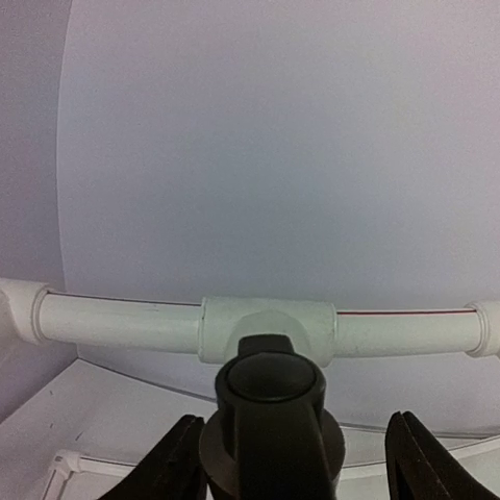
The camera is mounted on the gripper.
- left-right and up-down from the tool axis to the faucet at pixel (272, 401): left: 0.005 metres, up: 0.032 metres
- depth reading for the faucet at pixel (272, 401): 0.067 metres
